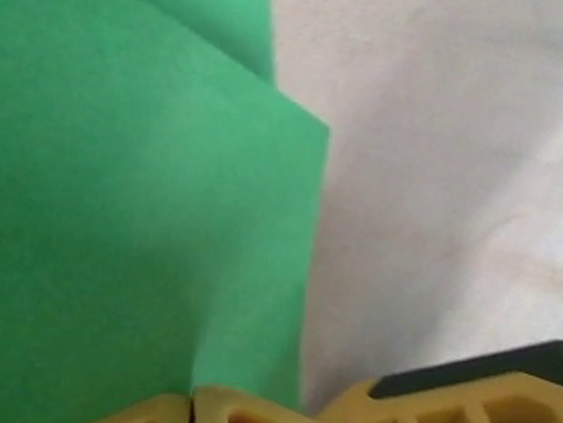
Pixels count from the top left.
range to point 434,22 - 14cm.
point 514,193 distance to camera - 22cm.
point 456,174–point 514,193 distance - 5cm.
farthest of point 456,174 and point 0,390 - Point 456,174.
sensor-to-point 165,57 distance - 7cm.
